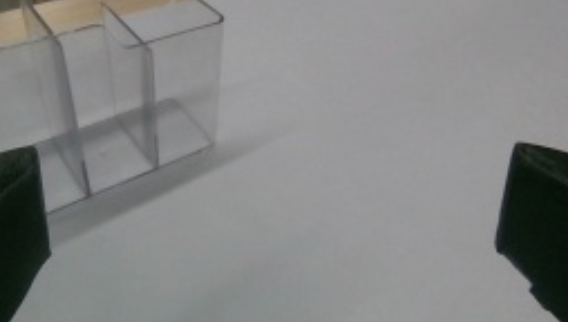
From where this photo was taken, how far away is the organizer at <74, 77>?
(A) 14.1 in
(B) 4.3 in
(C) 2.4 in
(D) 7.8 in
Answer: (D)
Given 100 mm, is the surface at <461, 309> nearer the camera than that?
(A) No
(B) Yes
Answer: (A)
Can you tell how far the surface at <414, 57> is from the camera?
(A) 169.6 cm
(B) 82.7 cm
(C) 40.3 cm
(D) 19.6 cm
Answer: (C)
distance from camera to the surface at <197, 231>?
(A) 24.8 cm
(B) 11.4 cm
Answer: (A)
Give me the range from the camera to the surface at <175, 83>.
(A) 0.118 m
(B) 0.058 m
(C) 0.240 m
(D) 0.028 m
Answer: (C)
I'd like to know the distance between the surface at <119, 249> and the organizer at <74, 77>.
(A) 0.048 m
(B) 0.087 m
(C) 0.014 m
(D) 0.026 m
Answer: (B)
